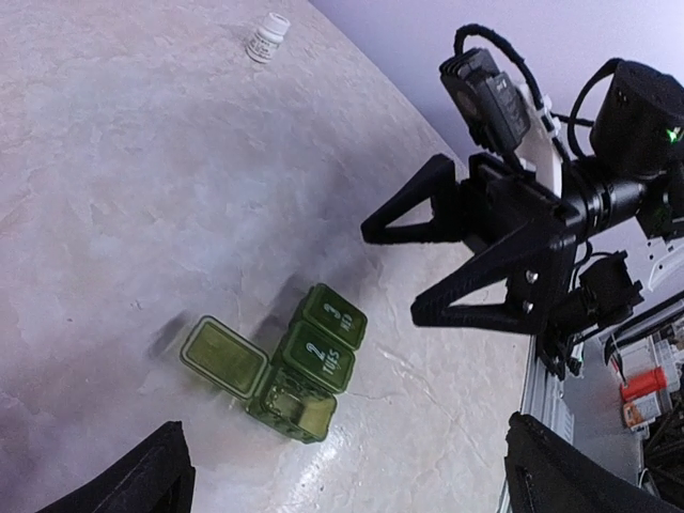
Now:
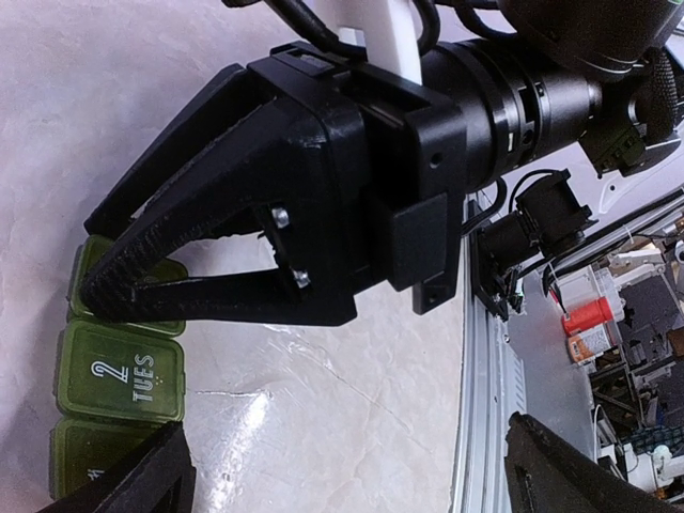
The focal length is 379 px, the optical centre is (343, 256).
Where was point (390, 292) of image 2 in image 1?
[471, 346]
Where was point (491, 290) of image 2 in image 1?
[551, 353]
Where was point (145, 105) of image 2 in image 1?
[313, 200]
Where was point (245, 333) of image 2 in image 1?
[378, 362]
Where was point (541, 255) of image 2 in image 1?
[596, 325]
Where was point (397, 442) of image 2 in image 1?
[465, 452]
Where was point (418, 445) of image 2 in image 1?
[480, 458]
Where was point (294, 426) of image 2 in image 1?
[402, 425]
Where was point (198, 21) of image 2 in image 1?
[337, 125]
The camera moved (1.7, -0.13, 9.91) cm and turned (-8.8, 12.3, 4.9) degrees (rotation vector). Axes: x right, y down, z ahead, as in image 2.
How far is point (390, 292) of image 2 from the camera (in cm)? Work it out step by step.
Match in image 1: (471, 346)
Lens distortion: too large to triangulate
Estimated depth ≈ 26.5 cm
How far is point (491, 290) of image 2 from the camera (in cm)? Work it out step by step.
Match in image 1: (551, 353)
Lens distortion: too large to triangulate
Estimated depth ≈ 39.5 cm
